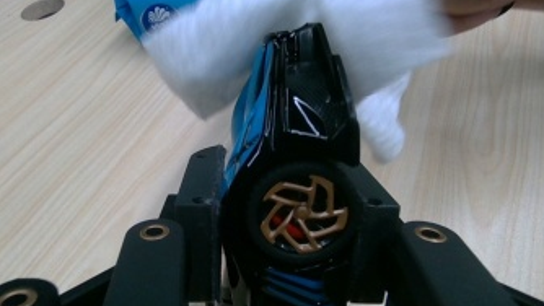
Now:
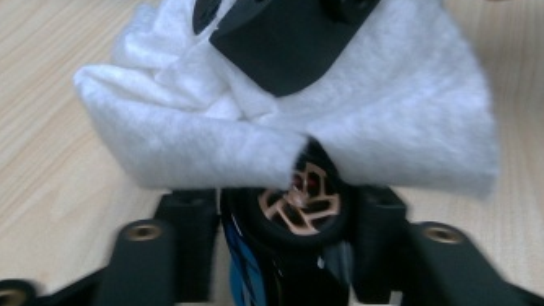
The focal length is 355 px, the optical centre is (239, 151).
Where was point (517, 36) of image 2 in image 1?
[465, 84]
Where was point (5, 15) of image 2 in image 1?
[75, 80]
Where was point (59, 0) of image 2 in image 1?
[114, 66]
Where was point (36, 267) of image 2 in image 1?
hidden
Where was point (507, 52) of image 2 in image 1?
[457, 98]
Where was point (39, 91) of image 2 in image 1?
[109, 140]
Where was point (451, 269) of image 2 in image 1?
on the gripper
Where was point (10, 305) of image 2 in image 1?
on the gripper
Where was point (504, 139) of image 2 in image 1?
[450, 164]
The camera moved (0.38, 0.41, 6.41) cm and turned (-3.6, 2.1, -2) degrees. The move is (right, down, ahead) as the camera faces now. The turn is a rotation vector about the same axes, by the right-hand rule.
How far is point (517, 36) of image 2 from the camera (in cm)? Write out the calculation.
In image 1: (465, 84)
Lens distortion: small
Without the rotation = (465, 84) rotated by (3.6, -2.1, 2) degrees = (452, 70)
Shift in x = 452 - 517 = -65 px
Pixels from centre = 452 - 239 = 213 px
Depth = (focal length * move right - pixels from centre * move ahead) / shift = (355 * 0.38 - 213 * 6.41) / (-65) = (134.9 - 1365.33) / (-65) = -1230.43 / (-65) = 18.9 cm
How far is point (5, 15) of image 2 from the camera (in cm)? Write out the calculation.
In image 1: (75, 80)
Lens distortion: small
Without the rotation = (75, 80) rotated by (3.6, -2.1, 2) degrees = (59, 49)
Shift in x = 59 - 5 = 54 px
Pixels from centre = 59 - 239 = -180 px
Depth = (focal length * move right - pixels from centre * move ahead) / shift = (355 * 0.38 - (-180) * 6.41) / 54 = (134.9 - (-1153.8)) / 54 = 1288.7 / 54 = 23.9 cm
